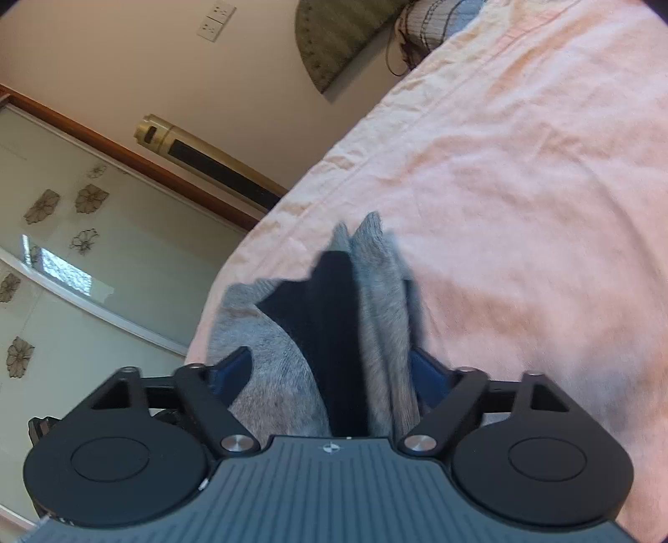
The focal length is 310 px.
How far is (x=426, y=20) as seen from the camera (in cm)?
55.0

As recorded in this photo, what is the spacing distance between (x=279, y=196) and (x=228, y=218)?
0.421 metres

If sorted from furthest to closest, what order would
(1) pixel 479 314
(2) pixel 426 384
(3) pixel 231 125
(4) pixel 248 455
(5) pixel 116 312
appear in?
1. (3) pixel 231 125
2. (5) pixel 116 312
3. (1) pixel 479 314
4. (2) pixel 426 384
5. (4) pixel 248 455

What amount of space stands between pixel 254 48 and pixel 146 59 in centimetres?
47.6

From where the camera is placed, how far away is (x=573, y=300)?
0.110 m

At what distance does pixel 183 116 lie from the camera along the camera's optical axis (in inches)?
41.98

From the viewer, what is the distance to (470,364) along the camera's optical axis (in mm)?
145

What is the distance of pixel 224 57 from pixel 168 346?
1.069 metres

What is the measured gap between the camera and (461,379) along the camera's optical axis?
0.088 meters

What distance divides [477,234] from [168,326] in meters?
1.052

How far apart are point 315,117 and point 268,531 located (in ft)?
4.148

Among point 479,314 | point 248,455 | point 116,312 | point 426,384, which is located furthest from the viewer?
point 116,312

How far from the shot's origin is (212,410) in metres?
0.068

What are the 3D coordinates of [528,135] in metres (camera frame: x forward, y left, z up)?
(0.165, -0.136, 0.099)

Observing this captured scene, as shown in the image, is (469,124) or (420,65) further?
(420,65)

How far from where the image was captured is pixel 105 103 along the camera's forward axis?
968 millimetres

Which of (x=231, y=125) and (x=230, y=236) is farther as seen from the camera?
(x=230, y=236)

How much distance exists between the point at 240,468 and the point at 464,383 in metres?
0.067

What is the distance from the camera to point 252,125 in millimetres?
1114

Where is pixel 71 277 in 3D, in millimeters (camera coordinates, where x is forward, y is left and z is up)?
(793, 889, 6)

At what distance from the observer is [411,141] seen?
29.1 centimetres

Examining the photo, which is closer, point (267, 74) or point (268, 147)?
point (267, 74)

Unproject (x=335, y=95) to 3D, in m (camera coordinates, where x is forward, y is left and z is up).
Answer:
(1.032, -0.019, 0.700)
